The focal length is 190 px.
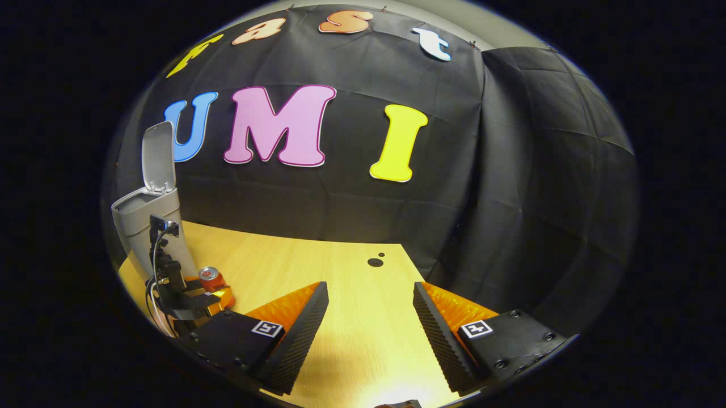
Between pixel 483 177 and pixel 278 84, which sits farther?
pixel 483 177

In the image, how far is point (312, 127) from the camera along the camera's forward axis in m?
0.53

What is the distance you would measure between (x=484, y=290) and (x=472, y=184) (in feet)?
2.10

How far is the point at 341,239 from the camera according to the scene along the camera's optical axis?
0.76m

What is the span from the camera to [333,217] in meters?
0.70

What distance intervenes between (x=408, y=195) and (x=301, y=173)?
0.44 metres

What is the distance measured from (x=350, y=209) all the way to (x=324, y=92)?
0.51 meters

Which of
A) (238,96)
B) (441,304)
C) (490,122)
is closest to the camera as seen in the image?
(441,304)

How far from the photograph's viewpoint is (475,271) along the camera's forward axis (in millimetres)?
743

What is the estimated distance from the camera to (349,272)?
0.57 metres

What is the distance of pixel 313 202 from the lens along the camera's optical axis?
0.65 meters

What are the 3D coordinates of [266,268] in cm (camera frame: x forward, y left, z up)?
(49.1, 32.1, -21.9)

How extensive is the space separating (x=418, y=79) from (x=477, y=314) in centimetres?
84.0

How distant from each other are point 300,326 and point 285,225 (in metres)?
0.66

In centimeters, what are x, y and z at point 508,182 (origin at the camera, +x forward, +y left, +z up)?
(64.3, -66.1, 13.7)

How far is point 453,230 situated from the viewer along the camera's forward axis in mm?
907

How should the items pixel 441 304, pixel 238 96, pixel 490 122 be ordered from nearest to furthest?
pixel 441 304, pixel 238 96, pixel 490 122

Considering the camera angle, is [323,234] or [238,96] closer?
[238,96]

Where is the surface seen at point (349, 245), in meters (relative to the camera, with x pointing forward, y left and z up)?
(0.741, 0.068, -0.174)

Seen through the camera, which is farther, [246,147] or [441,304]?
[246,147]

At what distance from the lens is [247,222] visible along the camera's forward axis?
622mm

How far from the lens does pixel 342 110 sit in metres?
0.53

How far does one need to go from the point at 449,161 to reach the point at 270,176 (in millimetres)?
738
